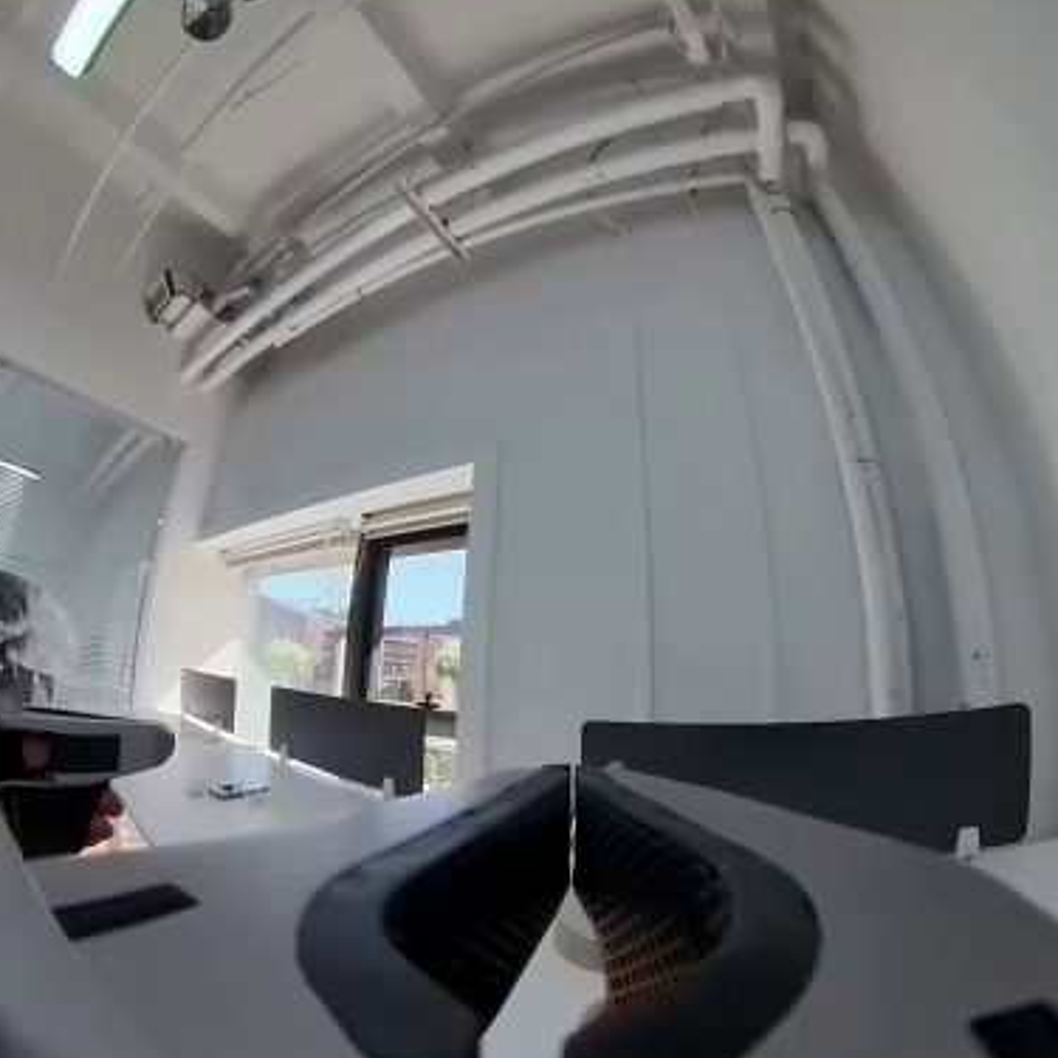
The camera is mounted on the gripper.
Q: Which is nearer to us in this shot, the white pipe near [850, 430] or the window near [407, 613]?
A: The white pipe
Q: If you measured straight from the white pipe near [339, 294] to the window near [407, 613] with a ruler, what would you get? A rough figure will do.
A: Approximately 58 inches
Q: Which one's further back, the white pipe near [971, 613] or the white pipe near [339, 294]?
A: The white pipe near [339, 294]
